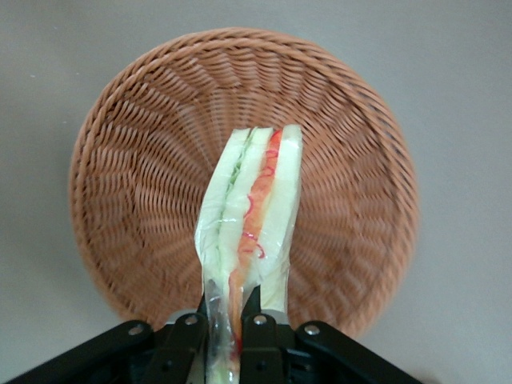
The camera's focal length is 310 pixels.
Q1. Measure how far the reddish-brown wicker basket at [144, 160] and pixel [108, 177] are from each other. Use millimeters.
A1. Somewhere around 36 millimetres.

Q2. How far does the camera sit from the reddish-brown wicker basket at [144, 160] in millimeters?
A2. I'd estimate 301 millimetres.

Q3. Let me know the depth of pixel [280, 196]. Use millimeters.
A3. The depth is 176 millimetres.

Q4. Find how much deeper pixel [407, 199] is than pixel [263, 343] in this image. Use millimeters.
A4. 136 millimetres more distance.

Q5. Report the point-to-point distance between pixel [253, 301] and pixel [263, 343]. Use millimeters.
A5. Around 34 millimetres, point to point.

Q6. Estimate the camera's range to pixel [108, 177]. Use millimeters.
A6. It's roughly 287 millimetres from the lens.

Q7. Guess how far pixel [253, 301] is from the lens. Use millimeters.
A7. 135 millimetres from the camera.

